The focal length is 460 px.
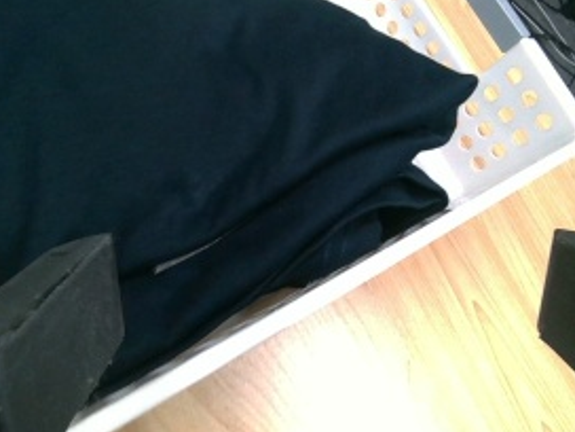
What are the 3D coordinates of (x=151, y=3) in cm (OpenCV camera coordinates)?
(-6.1, -9.5, 20.4)

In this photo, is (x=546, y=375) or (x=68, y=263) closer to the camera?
(x=68, y=263)

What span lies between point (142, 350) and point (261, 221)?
0.064 metres

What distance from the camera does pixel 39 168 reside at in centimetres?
15.0

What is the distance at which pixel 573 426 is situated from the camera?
26.7cm

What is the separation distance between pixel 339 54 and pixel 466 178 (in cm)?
13.1

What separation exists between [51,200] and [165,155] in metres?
0.048

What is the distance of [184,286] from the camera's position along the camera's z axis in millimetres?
170

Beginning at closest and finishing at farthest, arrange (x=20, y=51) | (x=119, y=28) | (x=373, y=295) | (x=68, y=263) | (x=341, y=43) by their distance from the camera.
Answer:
(x=68, y=263) → (x=20, y=51) → (x=119, y=28) → (x=341, y=43) → (x=373, y=295)

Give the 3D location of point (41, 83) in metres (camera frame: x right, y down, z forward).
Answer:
(-0.087, -0.047, 0.161)

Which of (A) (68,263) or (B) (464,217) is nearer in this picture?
(A) (68,263)

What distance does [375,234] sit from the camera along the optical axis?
0.641 feet

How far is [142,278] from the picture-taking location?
0.170 metres

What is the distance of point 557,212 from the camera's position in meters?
0.334

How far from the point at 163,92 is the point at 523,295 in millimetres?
247

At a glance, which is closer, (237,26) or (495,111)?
(237,26)

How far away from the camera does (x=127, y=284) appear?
16.8cm

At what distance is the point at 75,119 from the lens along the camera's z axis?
16.3cm

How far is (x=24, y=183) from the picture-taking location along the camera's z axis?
5.72 inches

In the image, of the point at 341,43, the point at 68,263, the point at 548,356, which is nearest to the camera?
the point at 68,263

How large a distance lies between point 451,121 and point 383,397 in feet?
0.452

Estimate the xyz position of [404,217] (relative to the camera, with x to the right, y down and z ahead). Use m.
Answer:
(0.054, 0.000, 0.212)
